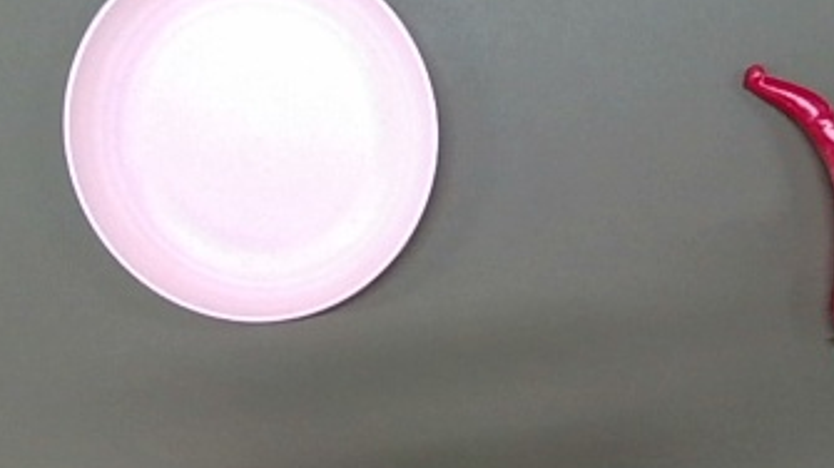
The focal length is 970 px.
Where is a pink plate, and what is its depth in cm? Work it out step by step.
Location: (250, 100)
Edge pixels: (65, 130), (436, 130)
Size in pixels = 436 - 65 = 371 px
Physical size ≈ 19.6 cm
Depth = focal length * physical size / size in pixels = 970 * 19.6 / 371 = 51.2 cm
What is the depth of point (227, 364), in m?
0.558
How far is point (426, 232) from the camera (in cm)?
54.0
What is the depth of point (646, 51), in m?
0.518
